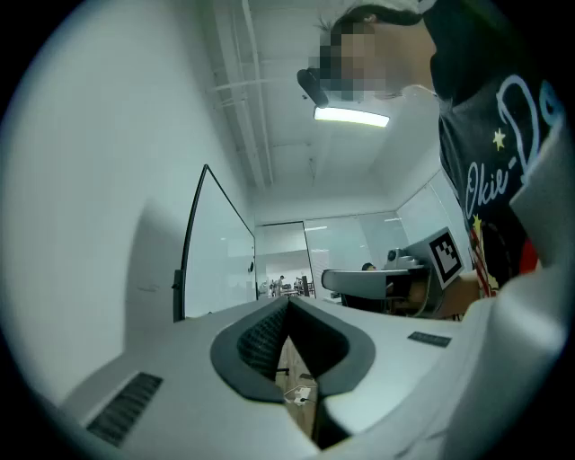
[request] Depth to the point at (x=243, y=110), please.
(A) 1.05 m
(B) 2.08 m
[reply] A
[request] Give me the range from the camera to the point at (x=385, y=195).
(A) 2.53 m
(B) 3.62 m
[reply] A
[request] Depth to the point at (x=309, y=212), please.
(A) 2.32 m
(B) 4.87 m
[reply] A
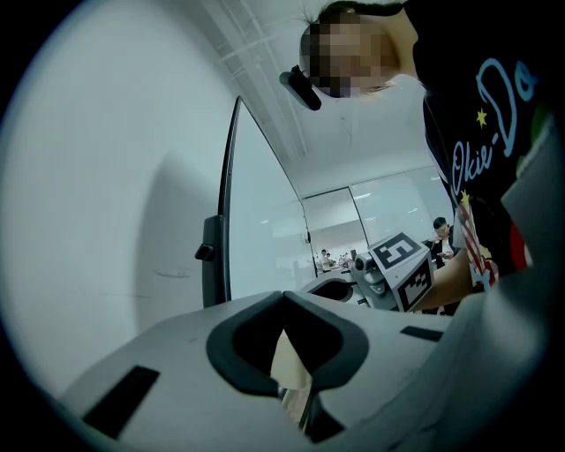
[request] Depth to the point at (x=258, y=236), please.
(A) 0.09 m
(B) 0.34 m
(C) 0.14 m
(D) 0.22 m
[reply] B
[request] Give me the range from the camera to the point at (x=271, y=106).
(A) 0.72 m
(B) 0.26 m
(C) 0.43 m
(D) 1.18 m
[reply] D
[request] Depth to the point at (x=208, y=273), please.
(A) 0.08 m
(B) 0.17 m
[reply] B
